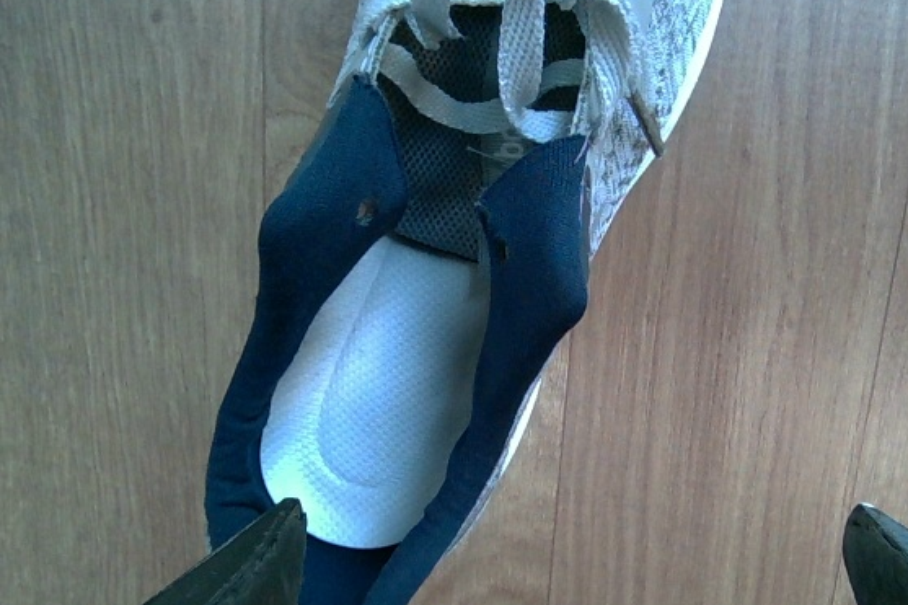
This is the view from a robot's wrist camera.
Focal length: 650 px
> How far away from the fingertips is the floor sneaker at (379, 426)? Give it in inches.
Close to 3.3in.
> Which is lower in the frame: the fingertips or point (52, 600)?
In the frame, point (52, 600) appears lower than the fingertips.
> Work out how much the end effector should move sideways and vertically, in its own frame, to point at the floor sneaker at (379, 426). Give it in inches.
Move the gripper 1.8in to the left and 1.1in down.
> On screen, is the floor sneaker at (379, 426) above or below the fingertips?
In the camera image, the floor sneaker at (379, 426) is above the fingertips.
